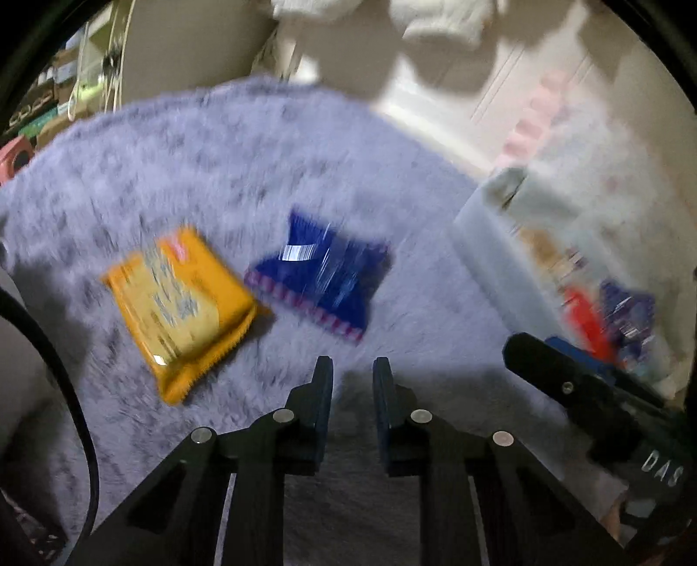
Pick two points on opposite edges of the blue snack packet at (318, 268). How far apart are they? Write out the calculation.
True size ≈ 5.8 cm
Opposite edges: (301, 314), (334, 229)
Size in the image = √((334 − 301)² + (314 − 229)²) = 91 px
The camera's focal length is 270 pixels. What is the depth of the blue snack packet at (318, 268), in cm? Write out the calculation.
Distance = focal length × true size ÷ size in the image = 270 × 5.8 ÷ 91 = 17.2 cm
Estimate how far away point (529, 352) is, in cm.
10.2
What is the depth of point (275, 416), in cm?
7.5
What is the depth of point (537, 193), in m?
0.242
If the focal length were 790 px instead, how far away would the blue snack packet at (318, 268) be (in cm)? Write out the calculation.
Distance = focal length × true size ÷ size in the image = 790 × 5.8 ÷ 91 = 50.4 cm
